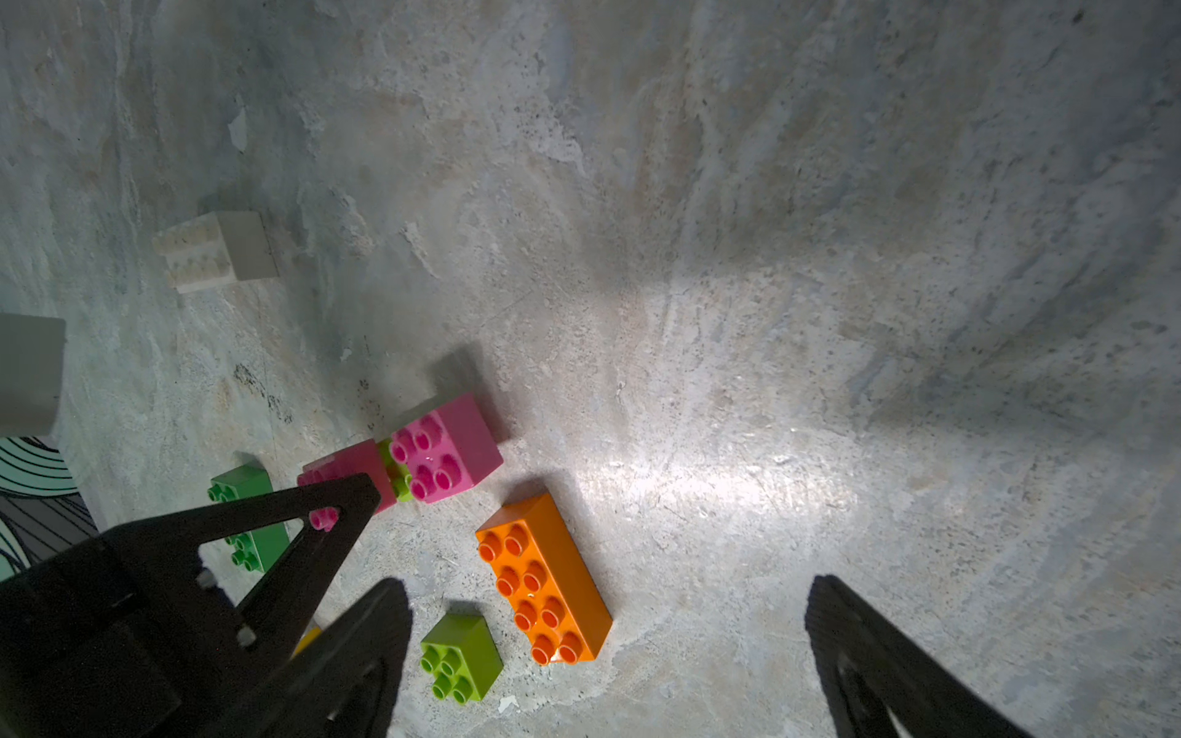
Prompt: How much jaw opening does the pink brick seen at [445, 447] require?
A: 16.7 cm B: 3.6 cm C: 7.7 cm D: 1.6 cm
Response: B

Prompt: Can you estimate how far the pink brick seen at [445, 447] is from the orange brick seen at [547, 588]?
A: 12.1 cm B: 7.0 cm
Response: B

